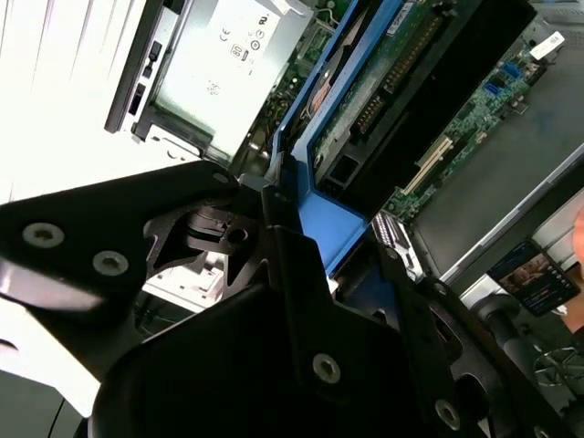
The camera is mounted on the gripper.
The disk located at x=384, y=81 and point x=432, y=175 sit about 37.4 centimeters from each other.
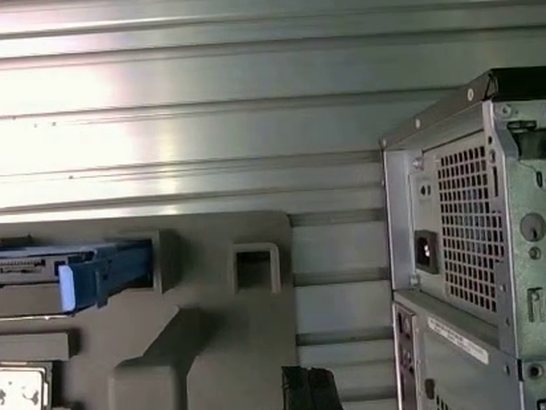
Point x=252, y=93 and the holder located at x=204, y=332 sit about 16.2 centimeters from each other.
